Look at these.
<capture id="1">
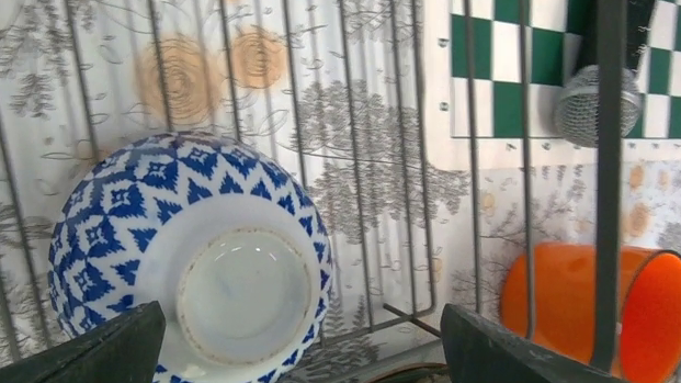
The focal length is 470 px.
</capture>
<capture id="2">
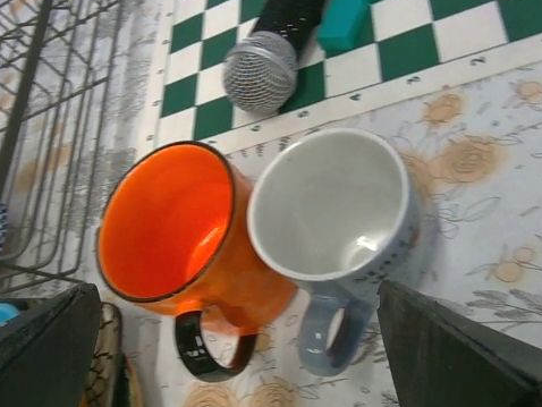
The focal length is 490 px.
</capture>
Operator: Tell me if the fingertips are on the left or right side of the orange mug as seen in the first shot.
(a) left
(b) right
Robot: a
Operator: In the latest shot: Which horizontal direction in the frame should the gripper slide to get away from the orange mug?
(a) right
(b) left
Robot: a
